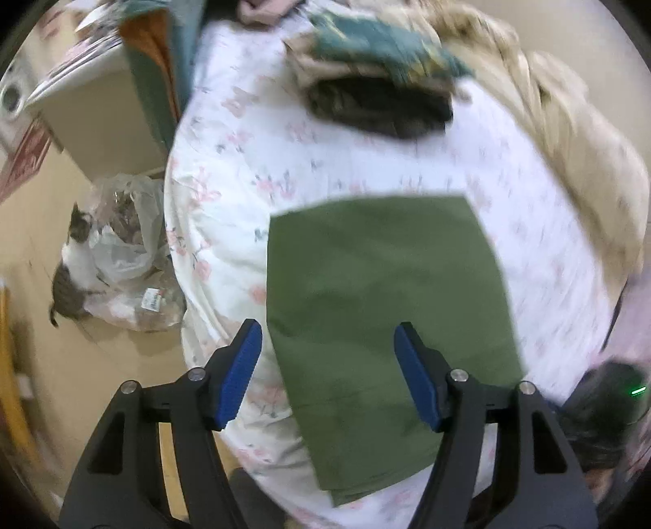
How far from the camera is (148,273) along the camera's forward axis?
57.3 cm

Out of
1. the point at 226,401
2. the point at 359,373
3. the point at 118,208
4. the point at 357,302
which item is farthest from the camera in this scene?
the point at 118,208

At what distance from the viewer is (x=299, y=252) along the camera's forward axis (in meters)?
0.24

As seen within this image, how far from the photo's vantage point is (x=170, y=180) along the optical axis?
27.7 centimetres

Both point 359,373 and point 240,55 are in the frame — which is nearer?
point 359,373

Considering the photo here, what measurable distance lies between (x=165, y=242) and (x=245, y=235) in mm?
511

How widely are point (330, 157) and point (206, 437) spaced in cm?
33.3

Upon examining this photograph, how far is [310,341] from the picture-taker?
20.8 cm

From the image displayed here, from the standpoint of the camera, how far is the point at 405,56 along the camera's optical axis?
265 millimetres

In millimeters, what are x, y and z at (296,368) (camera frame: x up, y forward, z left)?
(-91, 197, 25)

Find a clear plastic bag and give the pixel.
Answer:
(122, 252)

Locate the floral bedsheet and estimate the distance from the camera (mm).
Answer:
(228, 171), 274 mm

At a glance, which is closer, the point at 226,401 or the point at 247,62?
the point at 226,401

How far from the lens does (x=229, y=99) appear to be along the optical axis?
0.30 meters

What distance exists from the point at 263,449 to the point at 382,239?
0.24 metres

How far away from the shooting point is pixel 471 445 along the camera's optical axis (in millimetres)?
43

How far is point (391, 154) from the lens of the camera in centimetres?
35.2

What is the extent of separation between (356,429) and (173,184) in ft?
1.12

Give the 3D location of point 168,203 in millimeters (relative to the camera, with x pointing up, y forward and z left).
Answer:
(77, 279, 208)
